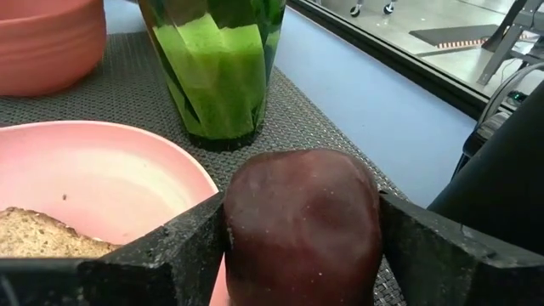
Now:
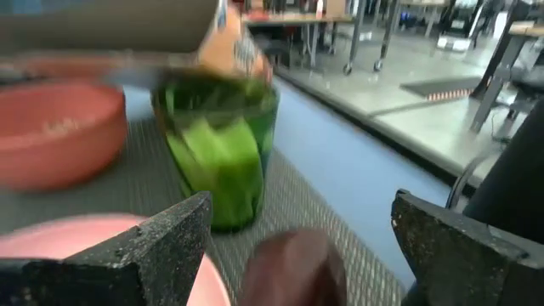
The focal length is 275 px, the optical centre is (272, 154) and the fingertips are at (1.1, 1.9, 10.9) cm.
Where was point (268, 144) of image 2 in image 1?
[273, 41]
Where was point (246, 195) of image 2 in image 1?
[247, 103]
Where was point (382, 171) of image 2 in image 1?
[397, 99]
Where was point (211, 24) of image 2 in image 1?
out of view
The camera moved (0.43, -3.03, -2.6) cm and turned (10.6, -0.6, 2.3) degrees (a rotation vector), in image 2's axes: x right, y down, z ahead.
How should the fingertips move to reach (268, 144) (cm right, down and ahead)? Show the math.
Match in image 1: (273, 41)
Lens distortion: small
Without the rotation = (273, 41) rotated by (-10.6, 0.6, -2.3) degrees = (272, 97)
Shift in y = 97 - 144 = -47 px
Pixels from centre = 97 - 154 = -57 px
Depth = (focal length * move down - pixels from centre * move ahead) / shift = (275 * (-3.03) - (-57) * (-2.6)) / (-47) = (-833.25 - 148.2) / (-47) = -981.45 / (-47) = 20.9 cm
Right of the camera = (x - centre x) * depth / focal length = (268 - 272) * 20.9 / 275 = -0.3 cm
Down from the camera = (y - centre y) * depth / focal length = (144 - 154) * 20.9 / 275 = -0.8 cm
Offset = (right, down, depth) - fingertips = (-0.3, -0.8, 20.9) - (1.1, 1.9, 10.9) = (-1.4, -2.7, 10.0) cm
If I closed now, would that point be between the fingertips? no
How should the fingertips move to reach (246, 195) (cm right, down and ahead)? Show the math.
Match in image 1: (247, 103)
Lens distortion: small
Without the rotation = (247, 103) rotated by (-10.6, 0.6, -2.3) degrees = (249, 155)
Shift in y = 155 - 195 = -40 px
Pixels from centre = 155 - 154 = 1 px
Depth = (focal length * move down - pixels from centre * move ahead) / shift = (275 * (-3.03) - 1 * (-2.6)) / (-40) = (-833.25 - (-2.6)) / (-40) = -830.65 / (-40) = 20.8 cm
Right of the camera = (x - centre x) * depth / focal length = (246 - 272) * 20.8 / 275 = -2.0 cm
Down from the camera = (y - centre y) * depth / focal length = (195 - 154) * 20.8 / 275 = 3.1 cm
Offset = (right, down, depth) - fingertips = (-2.0, 3.1, 20.8) - (1.1, 1.9, 10.9) = (-3.1, 1.2, 9.9) cm
If I closed now, would that point be between the fingertips? no
